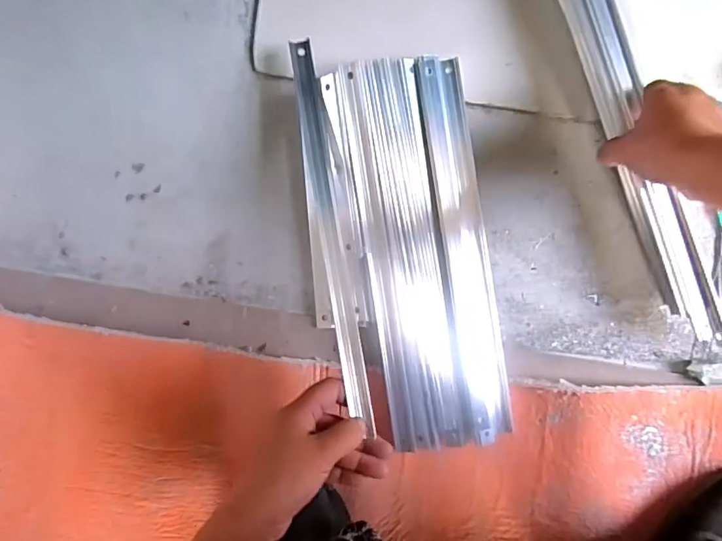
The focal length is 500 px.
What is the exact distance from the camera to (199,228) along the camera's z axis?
0.485 meters

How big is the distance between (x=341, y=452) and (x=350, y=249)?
0.565 ft

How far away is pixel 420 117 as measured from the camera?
43.7 centimetres

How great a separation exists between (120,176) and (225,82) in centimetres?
13.8

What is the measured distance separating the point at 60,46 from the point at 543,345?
54.1cm

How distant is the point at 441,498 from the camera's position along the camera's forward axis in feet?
1.568

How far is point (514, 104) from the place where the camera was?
459mm

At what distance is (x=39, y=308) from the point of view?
0.483m

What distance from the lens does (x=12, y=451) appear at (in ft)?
1.638

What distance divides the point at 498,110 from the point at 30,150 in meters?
0.457

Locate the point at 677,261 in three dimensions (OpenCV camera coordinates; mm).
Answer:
(274, -8, 428)

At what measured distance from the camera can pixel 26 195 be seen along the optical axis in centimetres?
49.5

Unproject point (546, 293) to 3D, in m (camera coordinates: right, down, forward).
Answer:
(0.177, 0.022, 0.474)

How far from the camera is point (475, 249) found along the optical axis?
45.4 cm

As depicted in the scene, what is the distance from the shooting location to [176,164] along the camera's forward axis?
1.587 ft

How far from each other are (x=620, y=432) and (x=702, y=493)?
91mm

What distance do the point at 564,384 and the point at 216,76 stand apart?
435mm

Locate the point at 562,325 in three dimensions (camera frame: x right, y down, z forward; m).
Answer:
(0.192, 0.053, 0.474)
